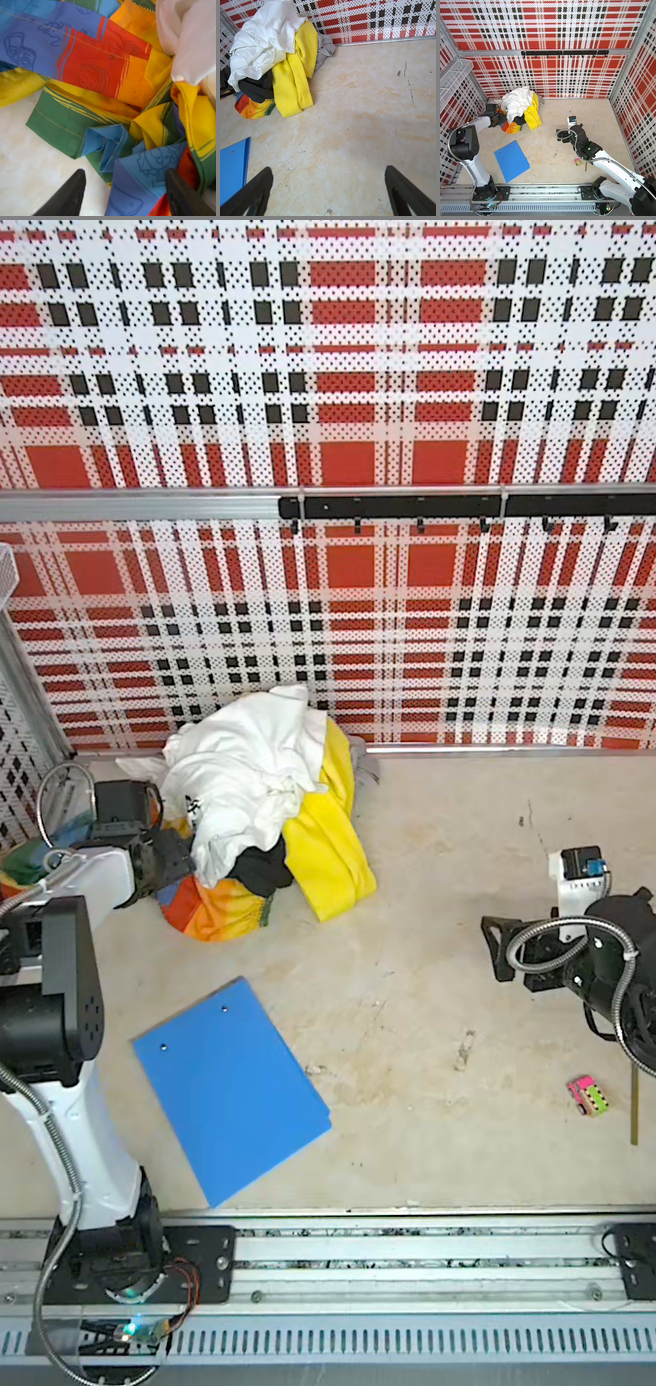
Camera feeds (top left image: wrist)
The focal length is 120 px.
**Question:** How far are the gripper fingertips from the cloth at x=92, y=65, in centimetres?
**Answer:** Roughly 9.8 centimetres.

